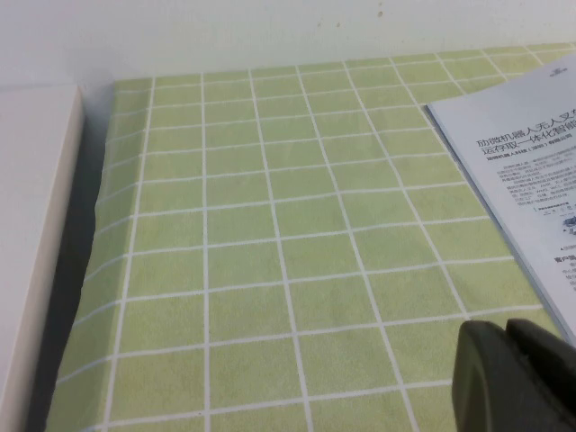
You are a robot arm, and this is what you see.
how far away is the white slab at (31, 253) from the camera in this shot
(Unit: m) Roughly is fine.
0.37 m.

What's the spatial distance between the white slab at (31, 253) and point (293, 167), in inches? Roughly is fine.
8 in.

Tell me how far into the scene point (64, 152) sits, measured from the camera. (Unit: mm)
472 mm.

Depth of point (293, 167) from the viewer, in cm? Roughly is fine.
43 cm.

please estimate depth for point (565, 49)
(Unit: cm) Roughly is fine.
58 cm.

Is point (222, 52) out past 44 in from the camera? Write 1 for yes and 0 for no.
0

